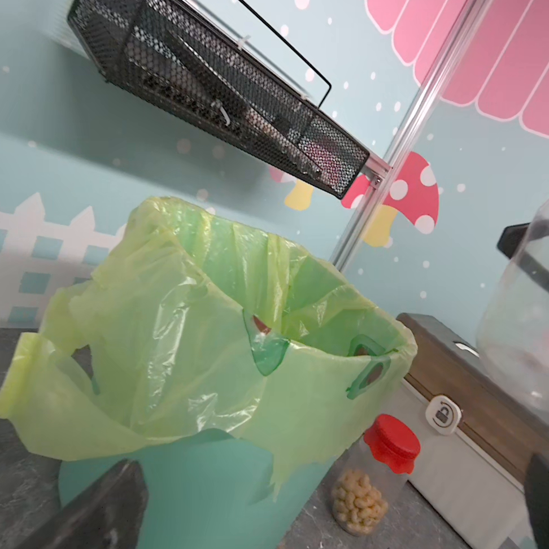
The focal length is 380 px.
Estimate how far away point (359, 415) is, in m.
0.30
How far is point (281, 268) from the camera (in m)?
0.42
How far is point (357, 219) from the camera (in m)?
0.96
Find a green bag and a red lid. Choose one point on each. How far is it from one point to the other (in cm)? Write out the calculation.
Green bag: at (232, 338), depth ≈ 20.3 cm
Red lid: at (391, 441), depth ≈ 45.7 cm
Offset in the image plane ≈ 20.4 cm
Depth offset = 45.7 - 20.3 = 25.4 cm
Distance = √(offset in the image plane² + depth offset²) = √(20.4² + 25.4²) = 32.6 cm
